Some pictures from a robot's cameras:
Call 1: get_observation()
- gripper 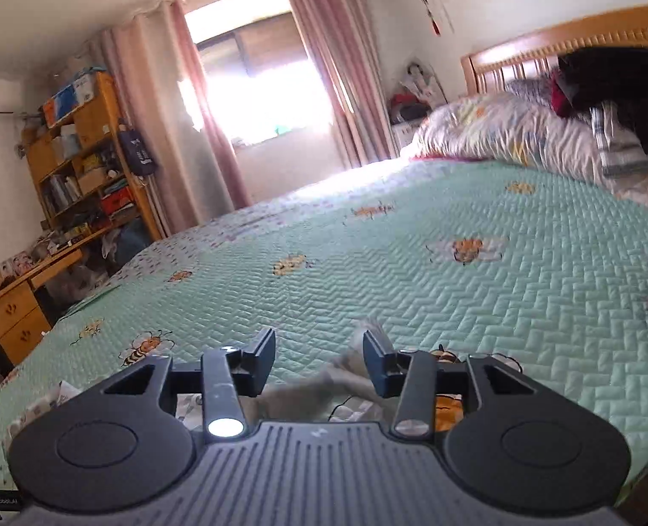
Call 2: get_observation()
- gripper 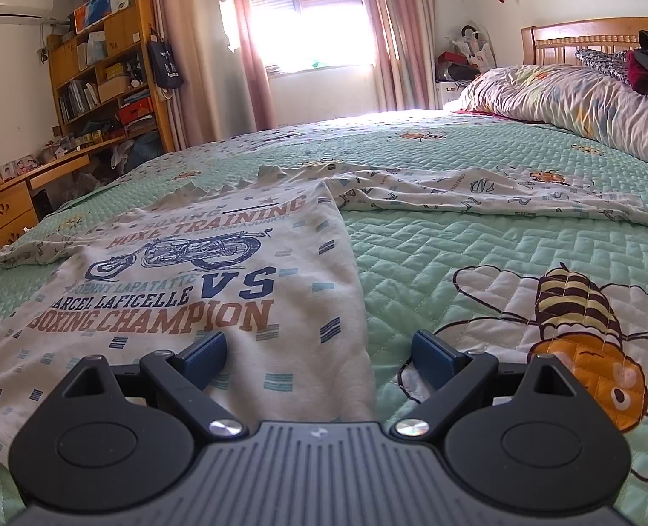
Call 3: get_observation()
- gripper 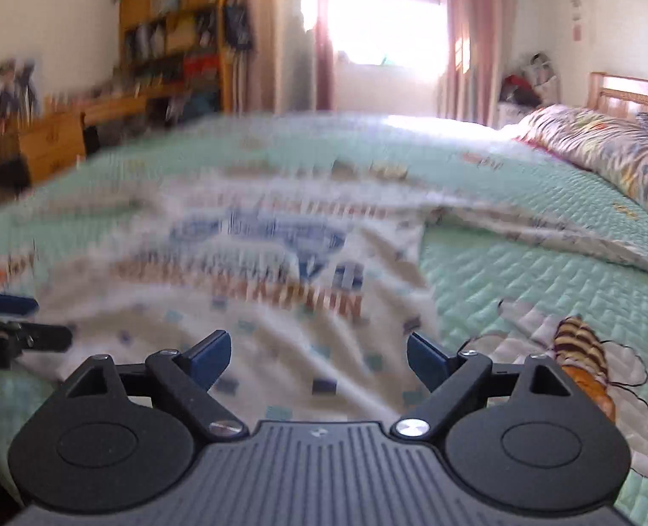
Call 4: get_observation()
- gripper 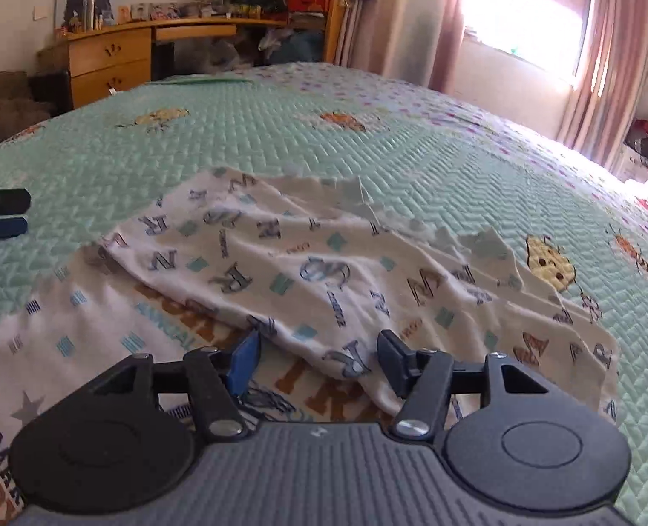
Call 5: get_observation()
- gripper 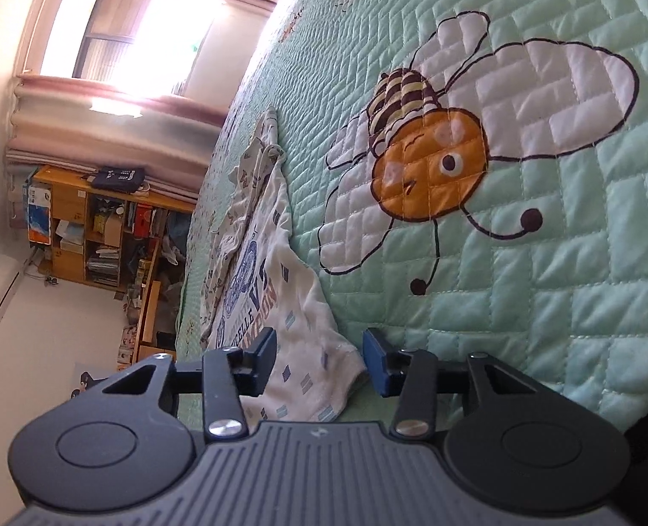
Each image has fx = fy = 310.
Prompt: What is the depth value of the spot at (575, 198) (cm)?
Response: 7.4 cm

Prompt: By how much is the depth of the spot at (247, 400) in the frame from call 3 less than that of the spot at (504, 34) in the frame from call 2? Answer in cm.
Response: 138.2 cm

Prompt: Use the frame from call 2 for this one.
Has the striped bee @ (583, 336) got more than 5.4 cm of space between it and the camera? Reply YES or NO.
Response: YES

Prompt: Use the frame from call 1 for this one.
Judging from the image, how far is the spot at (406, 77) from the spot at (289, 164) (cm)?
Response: 124.9 cm

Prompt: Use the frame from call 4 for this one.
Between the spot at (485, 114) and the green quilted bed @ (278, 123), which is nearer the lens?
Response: the green quilted bed @ (278, 123)

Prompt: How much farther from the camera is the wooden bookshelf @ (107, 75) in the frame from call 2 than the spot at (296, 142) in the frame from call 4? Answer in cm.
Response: 134.4 cm

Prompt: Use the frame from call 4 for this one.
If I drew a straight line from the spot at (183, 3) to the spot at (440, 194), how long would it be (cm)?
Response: 224.1 cm

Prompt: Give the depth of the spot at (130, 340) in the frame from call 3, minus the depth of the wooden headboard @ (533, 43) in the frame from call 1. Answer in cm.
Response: -75.2 cm

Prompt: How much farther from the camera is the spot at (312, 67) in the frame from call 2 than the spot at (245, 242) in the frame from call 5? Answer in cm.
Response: 180.0 cm

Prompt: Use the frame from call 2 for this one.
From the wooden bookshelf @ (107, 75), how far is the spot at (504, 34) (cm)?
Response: 299.0 cm

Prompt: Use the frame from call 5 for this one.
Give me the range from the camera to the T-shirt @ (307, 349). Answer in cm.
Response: 19.7 cm

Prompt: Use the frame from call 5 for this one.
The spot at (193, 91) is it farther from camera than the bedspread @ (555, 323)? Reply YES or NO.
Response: YES

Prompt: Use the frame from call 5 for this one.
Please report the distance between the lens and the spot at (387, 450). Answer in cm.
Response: 5.2 cm

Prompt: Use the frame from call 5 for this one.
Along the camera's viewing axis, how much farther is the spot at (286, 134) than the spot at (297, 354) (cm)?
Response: 17.3 cm

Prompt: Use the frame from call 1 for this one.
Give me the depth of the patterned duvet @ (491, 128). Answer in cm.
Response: 86.8 cm

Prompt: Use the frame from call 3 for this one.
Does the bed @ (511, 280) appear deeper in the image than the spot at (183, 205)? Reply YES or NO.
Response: NO

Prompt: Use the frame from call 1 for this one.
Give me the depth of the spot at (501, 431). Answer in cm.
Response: 4.9 cm

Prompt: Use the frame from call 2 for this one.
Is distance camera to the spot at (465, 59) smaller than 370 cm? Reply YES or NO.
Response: YES

